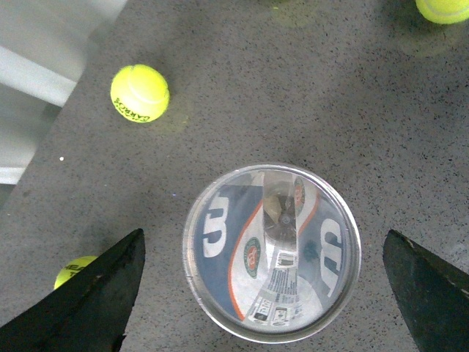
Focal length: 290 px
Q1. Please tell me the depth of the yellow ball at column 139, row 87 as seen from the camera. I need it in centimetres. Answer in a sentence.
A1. The yellow ball at column 139, row 87 has a depth from the camera of 33.7 centimeters.

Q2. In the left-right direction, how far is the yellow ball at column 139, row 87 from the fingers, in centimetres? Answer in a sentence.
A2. The left/right displacement of the yellow ball at column 139, row 87 relative to the tool tip is 11.8 centimeters left.

